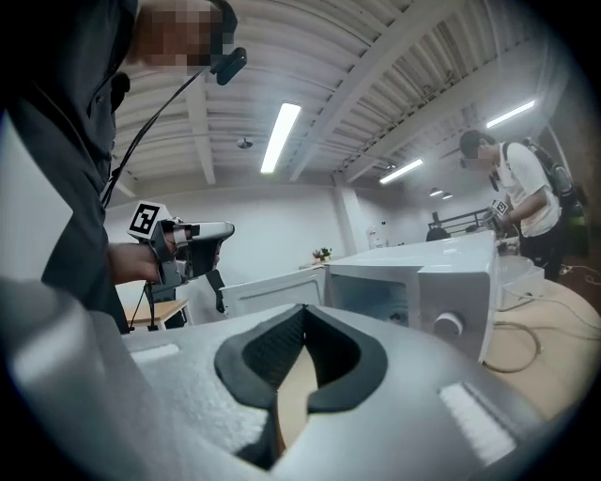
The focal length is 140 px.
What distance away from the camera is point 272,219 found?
276.3 cm

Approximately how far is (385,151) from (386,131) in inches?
15.55

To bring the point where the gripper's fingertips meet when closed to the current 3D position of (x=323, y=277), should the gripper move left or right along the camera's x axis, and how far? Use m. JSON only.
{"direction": "right", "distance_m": 0.069}

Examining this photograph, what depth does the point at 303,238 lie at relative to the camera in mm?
2968

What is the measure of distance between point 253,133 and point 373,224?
356.9cm

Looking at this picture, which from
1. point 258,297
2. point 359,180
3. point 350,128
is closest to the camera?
point 258,297

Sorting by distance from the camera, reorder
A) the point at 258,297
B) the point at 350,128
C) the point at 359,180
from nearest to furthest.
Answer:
the point at 258,297, the point at 350,128, the point at 359,180

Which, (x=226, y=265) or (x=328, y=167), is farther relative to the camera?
(x=328, y=167)

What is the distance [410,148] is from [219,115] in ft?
12.676

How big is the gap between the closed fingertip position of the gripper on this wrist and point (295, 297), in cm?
34.0

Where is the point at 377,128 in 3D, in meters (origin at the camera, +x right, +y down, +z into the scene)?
(1.295, -1.931, 1.978)

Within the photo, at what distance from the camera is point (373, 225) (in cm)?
376.3

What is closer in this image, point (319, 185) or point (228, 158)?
point (228, 158)

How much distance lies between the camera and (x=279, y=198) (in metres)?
2.884

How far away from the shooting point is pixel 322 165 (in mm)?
3067

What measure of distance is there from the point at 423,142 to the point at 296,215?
340.5 centimetres

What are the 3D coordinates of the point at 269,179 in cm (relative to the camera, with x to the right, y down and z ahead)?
(-75.1, -122.7, 285.0)

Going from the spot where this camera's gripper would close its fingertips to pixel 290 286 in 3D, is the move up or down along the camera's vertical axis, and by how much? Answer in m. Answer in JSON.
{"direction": "down", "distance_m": 0.094}

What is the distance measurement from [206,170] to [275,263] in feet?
6.752

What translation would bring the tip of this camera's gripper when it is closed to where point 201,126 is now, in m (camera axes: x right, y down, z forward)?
(-1.192, -1.350, 1.078)

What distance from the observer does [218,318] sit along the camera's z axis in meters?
2.065

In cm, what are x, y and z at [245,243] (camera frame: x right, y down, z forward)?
(-107.7, 11.1, 248.8)

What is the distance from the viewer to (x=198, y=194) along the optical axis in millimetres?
2258

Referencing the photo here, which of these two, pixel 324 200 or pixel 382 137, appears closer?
pixel 382 137

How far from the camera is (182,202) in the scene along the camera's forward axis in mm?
2124

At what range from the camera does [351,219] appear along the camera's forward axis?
3.321m

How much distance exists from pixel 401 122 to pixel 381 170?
1823mm
